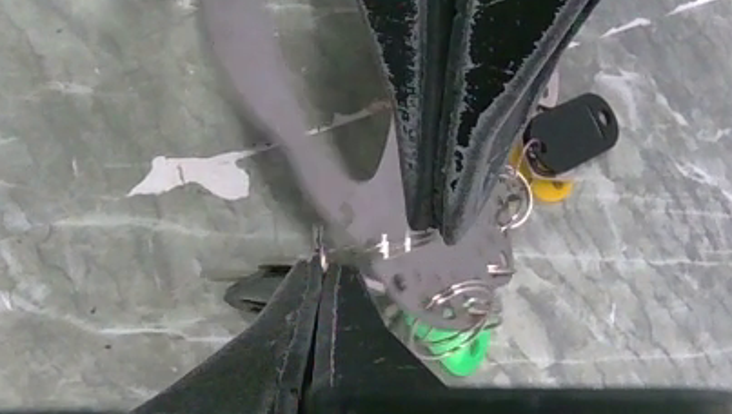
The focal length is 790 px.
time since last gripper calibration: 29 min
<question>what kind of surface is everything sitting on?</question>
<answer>It's a grey-green, marble-look surface with pale streaks and some white patches.</answer>
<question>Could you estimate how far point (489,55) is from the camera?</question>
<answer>Roughly 0.122 meters.</answer>
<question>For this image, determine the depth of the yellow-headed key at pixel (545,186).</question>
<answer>Roughly 0.274 meters.</answer>
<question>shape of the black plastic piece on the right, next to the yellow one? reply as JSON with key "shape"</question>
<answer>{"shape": "rounded rectangle"}</answer>
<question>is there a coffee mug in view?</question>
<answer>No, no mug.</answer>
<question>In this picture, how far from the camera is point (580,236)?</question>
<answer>Roughly 0.279 meters.</answer>
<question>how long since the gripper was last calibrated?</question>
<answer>It was last calibrated 29 minutes ago.</answer>
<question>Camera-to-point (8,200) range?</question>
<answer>Roughly 0.199 meters.</answer>
